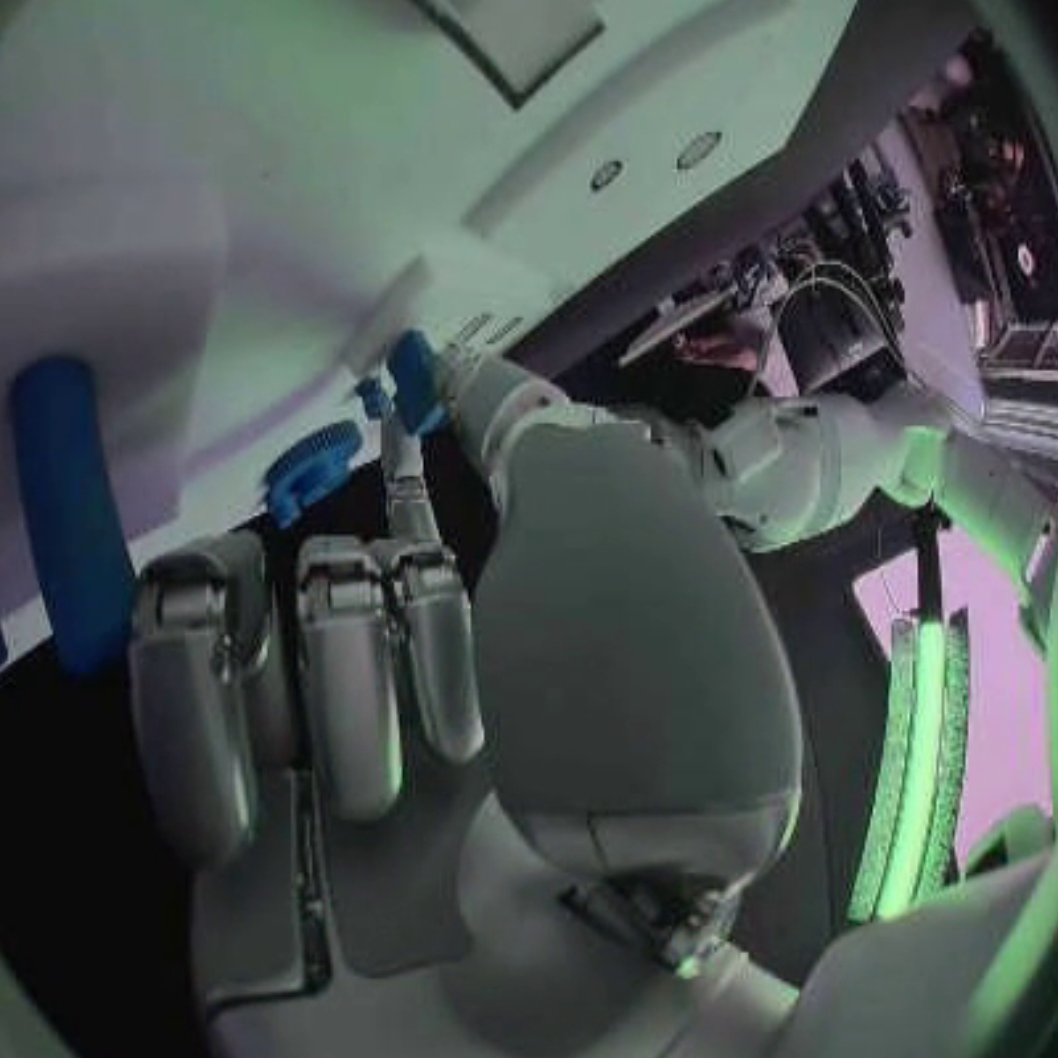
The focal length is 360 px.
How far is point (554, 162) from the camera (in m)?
0.086
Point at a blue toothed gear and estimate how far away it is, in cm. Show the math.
Pixel: (316, 464)
Edges: (268, 505), (358, 431)
Apparent size = sqrt((358 - 268)^2 + (505 - 431)^2) = 117 px
Physical size ≈ 6.4 cm
Distance = focal length * physical size / apparent size = 360 * 6.4 / 117 = 19.7 cm
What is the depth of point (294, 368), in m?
0.114
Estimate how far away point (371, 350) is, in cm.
12.8
